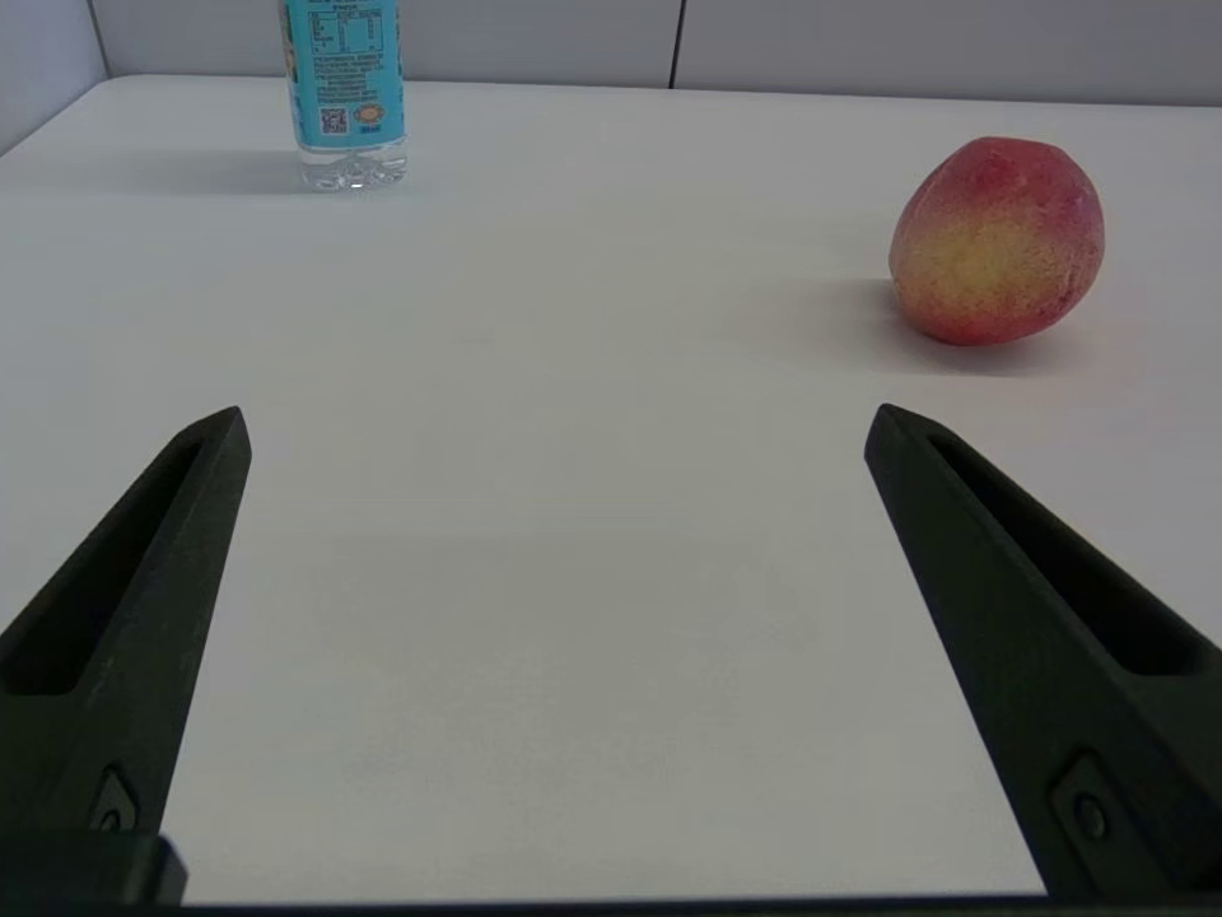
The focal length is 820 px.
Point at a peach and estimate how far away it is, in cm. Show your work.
Location: (1001, 231)
Edge pixels: (996, 138), (996, 343)
Size in pixels = 343 - 138 = 205 px
Real size ~ 7.5 cm
Distance = focal length * real size / size in pixels = 820 * 7.5 / 205 = 30.0 cm
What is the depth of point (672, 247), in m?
0.392
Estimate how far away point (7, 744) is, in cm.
6.7
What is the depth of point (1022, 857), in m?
0.176
